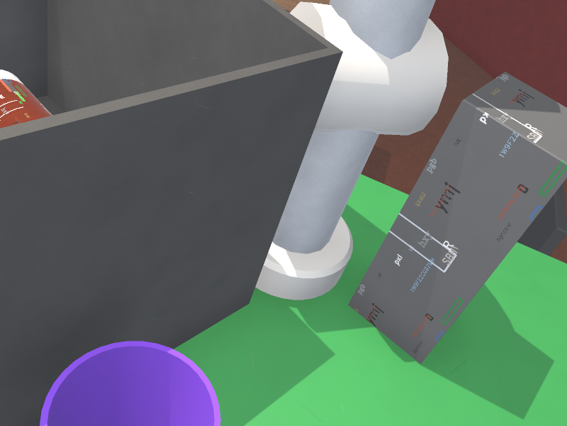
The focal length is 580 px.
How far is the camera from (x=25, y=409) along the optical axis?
12.46 inches

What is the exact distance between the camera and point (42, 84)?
552 mm

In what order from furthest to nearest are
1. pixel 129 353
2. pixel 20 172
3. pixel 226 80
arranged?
pixel 129 353
pixel 226 80
pixel 20 172

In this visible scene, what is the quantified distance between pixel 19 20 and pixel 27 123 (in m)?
0.348

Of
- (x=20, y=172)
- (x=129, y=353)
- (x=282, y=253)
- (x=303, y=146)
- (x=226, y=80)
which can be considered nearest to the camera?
(x=20, y=172)

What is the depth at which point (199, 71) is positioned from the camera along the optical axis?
1.272ft

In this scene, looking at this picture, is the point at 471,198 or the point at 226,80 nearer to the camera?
the point at 226,80

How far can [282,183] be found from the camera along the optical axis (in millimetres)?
358

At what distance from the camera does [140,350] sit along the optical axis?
11.61 inches

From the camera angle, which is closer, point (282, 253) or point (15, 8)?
point (282, 253)

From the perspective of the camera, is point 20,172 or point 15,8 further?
point 15,8

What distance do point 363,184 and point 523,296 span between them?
18.7 centimetres

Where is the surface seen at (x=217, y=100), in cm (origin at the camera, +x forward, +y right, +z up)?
(25.9, -2.9, 5.0)

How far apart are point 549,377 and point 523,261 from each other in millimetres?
135

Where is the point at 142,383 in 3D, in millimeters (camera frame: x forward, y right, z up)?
(310, -75, -90)

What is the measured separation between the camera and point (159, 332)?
0.372 m

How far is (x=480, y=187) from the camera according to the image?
1.184ft

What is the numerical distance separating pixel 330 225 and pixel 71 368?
227mm

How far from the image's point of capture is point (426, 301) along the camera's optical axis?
0.425 metres

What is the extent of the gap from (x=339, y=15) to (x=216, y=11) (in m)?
0.075

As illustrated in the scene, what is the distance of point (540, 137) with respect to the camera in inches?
13.24

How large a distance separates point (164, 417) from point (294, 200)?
17.5cm

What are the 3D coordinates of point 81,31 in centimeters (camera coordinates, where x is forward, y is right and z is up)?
(47.7, -16.5, 14.8)
